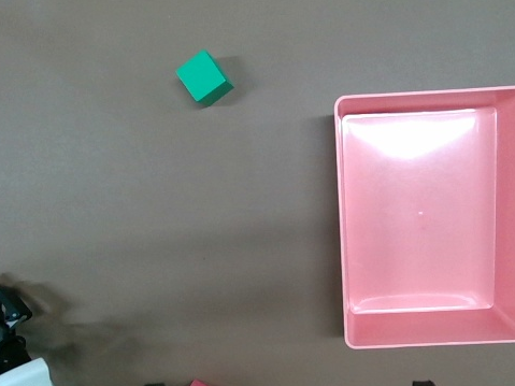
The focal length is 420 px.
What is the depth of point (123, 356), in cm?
67.0
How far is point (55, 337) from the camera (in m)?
0.67
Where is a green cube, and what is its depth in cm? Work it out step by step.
Position in the image: (201, 73)
Edge pixels: (190, 60), (219, 99)
Apparent size = √((219 - 190)² + (99 - 60)²) = 49 px
Physical size ≈ 6.2 cm
Distance from the camera = focal length × physical size / apparent size = 420 × 6.2 / 49 = 53.1 cm
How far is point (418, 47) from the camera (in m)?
0.57
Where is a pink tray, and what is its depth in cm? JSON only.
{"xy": [438, 165], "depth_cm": 59.4}
